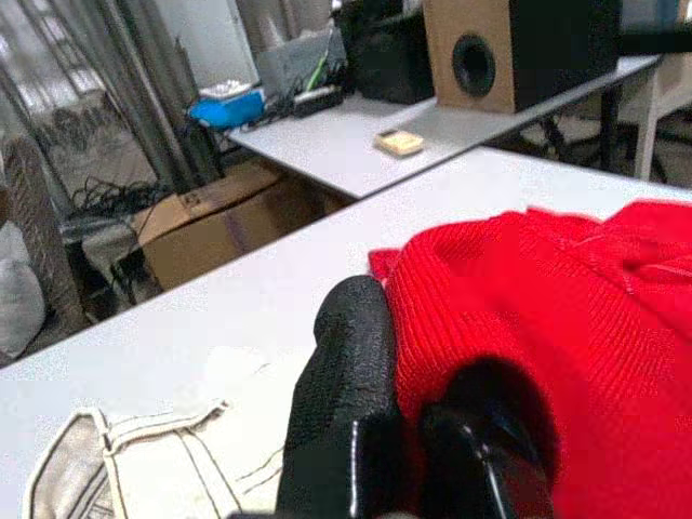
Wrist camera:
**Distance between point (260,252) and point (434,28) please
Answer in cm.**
59.8 cm

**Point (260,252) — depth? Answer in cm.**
60.1 cm

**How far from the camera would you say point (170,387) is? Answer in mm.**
413 mm

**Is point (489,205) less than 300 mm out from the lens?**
no

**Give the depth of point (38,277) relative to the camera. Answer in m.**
1.027 m

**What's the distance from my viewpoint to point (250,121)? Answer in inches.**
49.7 in

